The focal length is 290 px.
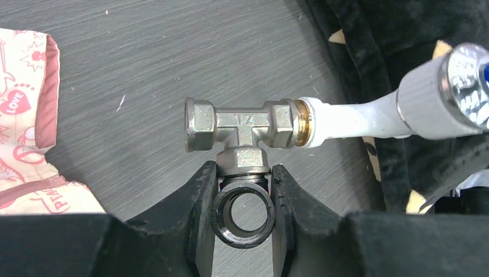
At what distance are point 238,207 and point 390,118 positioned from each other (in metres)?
0.284

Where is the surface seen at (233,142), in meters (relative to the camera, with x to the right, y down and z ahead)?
(-0.005, 0.002, 0.133)

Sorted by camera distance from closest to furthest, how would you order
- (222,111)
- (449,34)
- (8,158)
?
(222,111)
(8,158)
(449,34)

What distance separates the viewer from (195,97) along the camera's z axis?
0.407 m

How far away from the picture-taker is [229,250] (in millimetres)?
393

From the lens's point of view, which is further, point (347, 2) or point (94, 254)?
point (347, 2)

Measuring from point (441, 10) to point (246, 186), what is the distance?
0.429 m

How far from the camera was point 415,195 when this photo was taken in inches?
17.20

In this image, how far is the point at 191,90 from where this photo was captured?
1.336ft

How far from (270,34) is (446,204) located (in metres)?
0.423

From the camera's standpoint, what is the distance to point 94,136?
0.347 m

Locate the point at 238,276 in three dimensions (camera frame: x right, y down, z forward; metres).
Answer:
(-0.008, 0.186, 0.393)

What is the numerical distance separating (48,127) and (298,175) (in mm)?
342

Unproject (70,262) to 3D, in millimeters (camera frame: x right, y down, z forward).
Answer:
(-19, 13, 32)

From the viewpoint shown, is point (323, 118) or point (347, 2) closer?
point (323, 118)

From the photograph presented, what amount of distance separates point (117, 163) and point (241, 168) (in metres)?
0.273

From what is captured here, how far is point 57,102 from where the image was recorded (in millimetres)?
336

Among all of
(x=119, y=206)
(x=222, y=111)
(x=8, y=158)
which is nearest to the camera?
(x=222, y=111)

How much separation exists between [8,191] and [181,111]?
0.205 metres

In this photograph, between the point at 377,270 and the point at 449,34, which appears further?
the point at 449,34

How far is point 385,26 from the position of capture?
42.4 cm

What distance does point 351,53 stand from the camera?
0.462 m

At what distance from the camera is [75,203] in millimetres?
324
